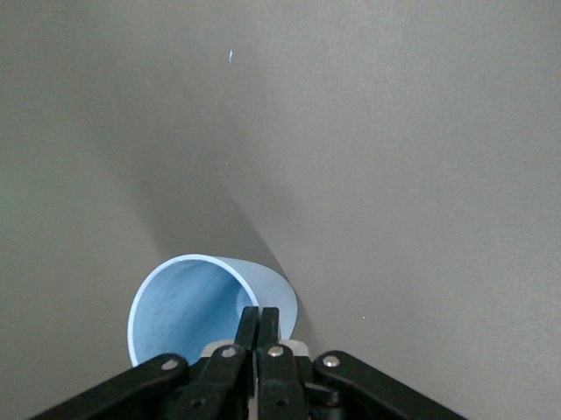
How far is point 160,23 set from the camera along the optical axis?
276 millimetres

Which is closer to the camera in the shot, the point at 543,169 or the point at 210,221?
the point at 543,169

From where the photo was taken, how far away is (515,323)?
227mm

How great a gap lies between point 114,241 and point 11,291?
0.446 feet

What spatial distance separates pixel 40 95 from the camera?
1.021 feet

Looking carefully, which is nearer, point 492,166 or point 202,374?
point 202,374

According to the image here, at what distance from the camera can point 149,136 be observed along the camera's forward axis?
0.286 meters

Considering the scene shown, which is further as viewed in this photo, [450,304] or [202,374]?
[450,304]

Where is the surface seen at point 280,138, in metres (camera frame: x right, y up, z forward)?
(-0.002, 0.057, 0.259)

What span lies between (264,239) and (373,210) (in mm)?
86

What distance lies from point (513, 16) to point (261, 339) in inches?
9.74

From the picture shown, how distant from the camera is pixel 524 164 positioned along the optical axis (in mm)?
219

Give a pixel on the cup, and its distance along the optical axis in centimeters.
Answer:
(188, 306), 20.5 centimeters

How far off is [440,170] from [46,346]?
0.391 metres

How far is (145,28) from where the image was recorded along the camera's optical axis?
28.0cm

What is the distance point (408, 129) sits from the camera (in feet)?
0.772

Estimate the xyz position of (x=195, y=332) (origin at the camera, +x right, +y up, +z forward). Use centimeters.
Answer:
(-5.4, -7.2, 20.6)

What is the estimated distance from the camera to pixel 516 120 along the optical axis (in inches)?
8.58
